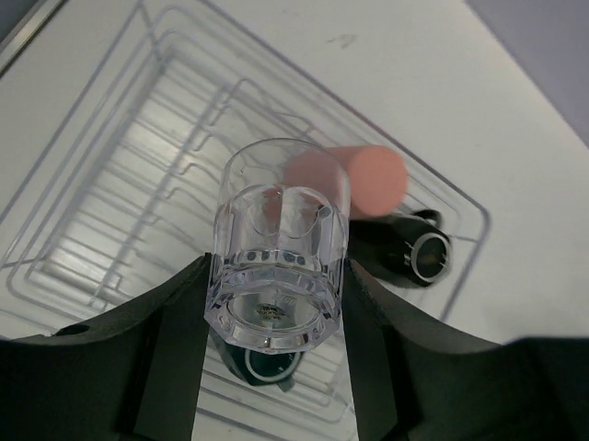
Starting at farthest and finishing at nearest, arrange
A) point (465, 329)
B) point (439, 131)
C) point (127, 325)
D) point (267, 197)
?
point (465, 329) > point (439, 131) > point (267, 197) > point (127, 325)

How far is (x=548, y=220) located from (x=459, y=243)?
0.184 metres

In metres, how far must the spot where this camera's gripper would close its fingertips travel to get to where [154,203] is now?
0.285

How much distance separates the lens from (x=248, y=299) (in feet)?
0.404

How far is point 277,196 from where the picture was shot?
14.0cm

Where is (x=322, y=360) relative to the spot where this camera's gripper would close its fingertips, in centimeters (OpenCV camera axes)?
(4.4, 16.1, 31.6)

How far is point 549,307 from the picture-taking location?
0.591m

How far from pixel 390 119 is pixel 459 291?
0.889ft

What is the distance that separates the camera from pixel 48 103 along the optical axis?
0.355 metres

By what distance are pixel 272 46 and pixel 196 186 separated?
0.189m

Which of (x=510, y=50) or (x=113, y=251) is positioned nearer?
(x=113, y=251)

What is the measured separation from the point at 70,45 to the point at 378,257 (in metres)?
0.379

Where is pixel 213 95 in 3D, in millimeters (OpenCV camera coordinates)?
(-90, -144, 405)

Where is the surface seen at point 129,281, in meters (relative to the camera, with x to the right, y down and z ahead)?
(-0.177, 0.064, 0.388)

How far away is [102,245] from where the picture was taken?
37.8 centimetres

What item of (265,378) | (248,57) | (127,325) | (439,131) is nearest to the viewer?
(127,325)

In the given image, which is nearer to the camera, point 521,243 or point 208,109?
point 208,109

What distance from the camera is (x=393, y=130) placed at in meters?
0.480

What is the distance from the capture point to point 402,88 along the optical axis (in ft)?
1.578

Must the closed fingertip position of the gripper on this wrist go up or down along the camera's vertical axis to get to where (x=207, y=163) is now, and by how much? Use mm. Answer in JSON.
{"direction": "up", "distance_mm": 85}

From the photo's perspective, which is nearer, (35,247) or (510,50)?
(35,247)

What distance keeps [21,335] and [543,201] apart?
725mm

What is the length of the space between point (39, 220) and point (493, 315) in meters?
0.617

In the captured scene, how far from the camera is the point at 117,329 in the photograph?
0.076m

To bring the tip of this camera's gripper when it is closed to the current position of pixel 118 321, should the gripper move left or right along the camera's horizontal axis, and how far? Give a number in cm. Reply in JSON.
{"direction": "left", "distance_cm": 3.4}

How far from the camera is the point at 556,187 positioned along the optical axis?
1.905ft

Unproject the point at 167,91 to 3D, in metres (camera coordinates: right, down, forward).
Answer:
(-0.136, -0.143, 0.390)
